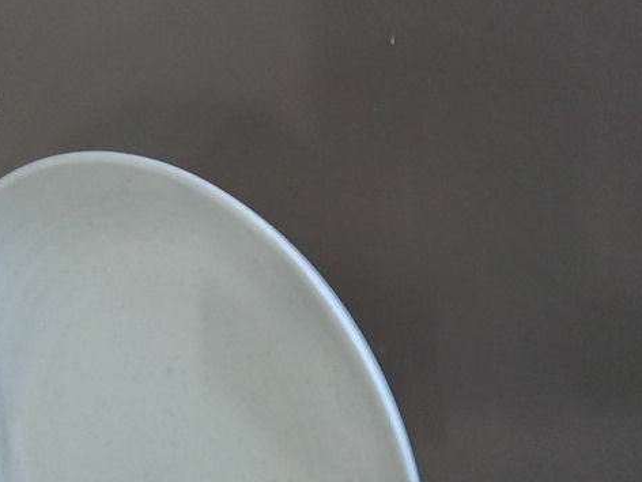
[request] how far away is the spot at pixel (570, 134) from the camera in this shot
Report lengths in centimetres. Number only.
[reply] 17.2
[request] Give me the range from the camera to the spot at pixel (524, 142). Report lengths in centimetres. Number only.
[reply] 17.9
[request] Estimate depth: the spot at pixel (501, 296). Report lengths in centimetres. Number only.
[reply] 18.7
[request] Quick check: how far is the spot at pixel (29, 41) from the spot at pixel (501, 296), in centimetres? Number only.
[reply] 21.9
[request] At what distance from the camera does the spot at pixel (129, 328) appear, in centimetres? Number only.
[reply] 22.7
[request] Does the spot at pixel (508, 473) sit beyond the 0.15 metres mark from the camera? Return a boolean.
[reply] True
